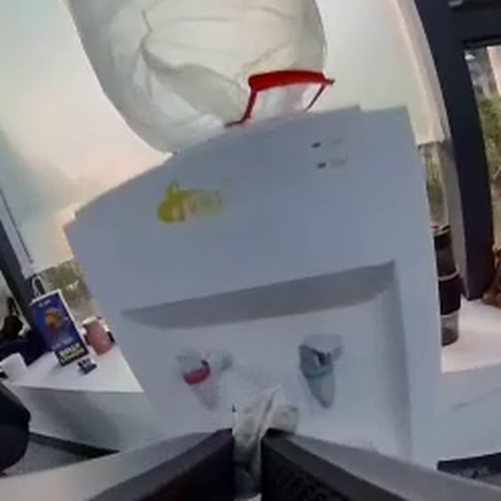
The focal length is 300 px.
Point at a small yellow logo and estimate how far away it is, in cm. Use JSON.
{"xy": [190, 205], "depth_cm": 20.6}
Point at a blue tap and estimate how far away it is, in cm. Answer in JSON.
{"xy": [320, 364], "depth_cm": 21.9}
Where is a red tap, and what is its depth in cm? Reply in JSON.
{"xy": [196, 370], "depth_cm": 26.5}
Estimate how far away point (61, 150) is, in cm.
94.7
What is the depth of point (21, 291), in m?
1.194
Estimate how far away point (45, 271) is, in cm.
125.3
